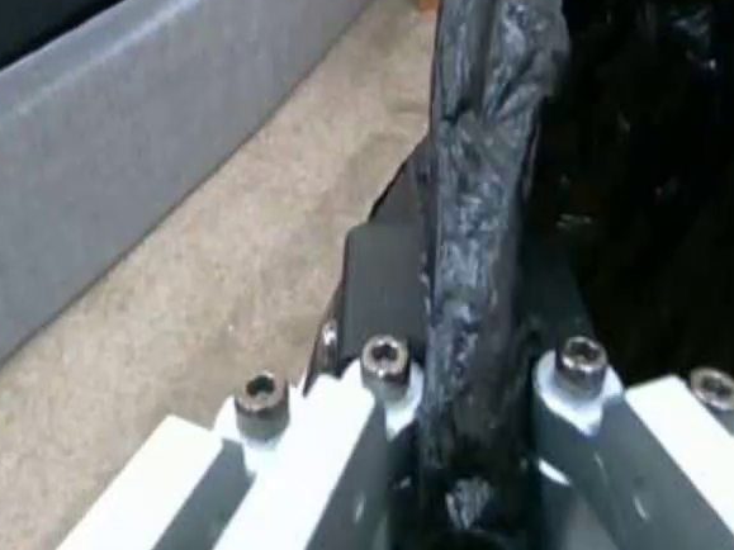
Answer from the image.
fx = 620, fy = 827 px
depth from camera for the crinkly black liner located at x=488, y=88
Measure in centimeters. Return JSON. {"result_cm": 10.4}
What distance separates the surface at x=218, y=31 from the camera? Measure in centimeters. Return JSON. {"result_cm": 68.3}
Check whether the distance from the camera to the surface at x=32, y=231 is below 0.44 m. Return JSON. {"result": false}
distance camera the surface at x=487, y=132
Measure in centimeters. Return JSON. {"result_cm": 10.3}
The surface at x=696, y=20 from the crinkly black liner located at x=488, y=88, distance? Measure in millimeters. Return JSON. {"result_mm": 95}
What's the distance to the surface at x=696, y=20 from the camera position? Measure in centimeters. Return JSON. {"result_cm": 16.3}
